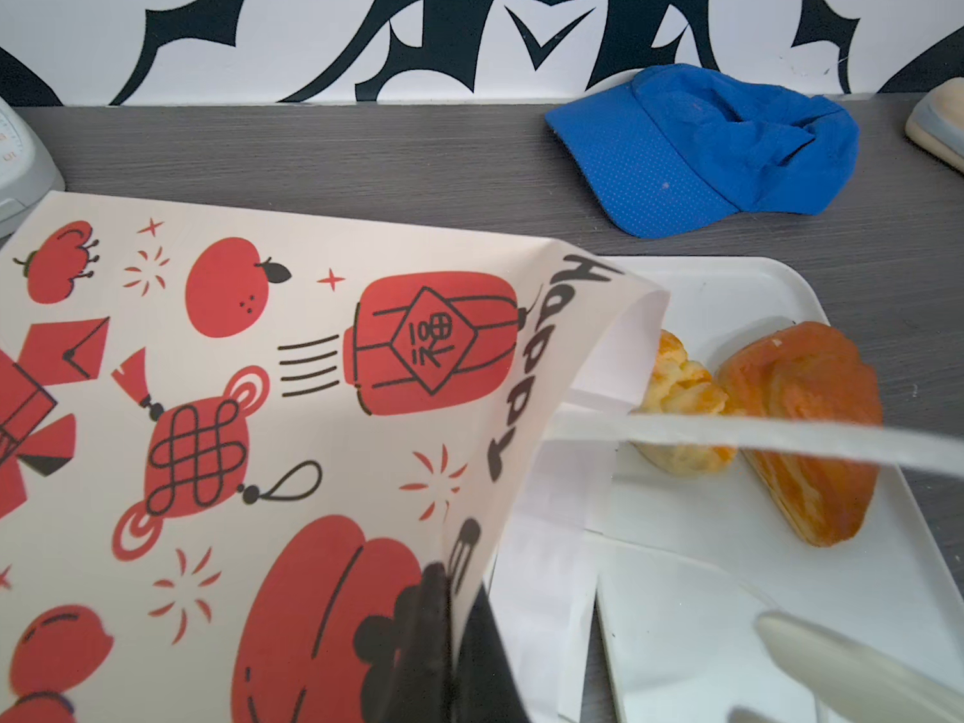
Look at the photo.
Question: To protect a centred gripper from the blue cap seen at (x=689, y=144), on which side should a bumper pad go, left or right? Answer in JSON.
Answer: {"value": "right"}

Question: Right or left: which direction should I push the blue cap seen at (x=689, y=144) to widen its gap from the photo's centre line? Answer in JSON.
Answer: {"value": "right"}

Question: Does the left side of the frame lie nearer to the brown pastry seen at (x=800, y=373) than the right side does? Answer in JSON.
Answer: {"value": "no"}

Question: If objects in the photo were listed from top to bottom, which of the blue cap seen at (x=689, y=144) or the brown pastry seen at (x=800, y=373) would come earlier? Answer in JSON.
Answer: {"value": "the blue cap"}

